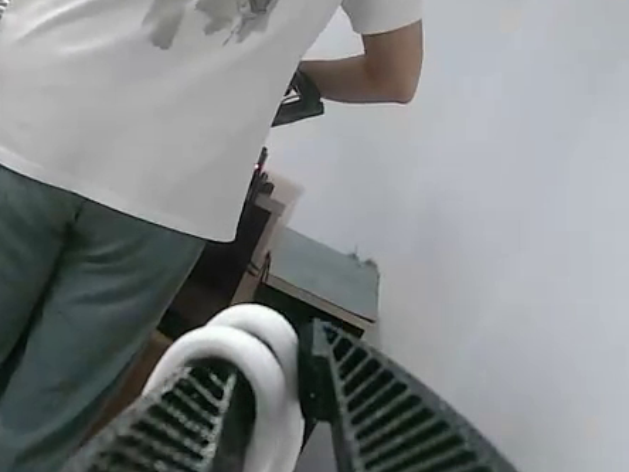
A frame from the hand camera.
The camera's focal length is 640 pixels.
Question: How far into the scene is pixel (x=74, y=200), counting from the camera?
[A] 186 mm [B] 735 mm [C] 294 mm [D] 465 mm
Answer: B

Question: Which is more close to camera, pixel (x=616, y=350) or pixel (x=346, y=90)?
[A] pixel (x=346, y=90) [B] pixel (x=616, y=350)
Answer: A

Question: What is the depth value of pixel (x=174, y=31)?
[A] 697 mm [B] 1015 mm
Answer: A

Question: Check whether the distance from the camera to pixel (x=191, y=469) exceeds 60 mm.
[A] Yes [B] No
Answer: A

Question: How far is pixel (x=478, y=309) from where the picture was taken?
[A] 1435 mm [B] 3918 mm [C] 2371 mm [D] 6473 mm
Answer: A

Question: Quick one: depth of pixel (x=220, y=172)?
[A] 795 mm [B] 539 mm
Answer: A

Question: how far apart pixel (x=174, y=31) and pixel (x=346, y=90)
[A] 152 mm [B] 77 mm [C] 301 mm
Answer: C

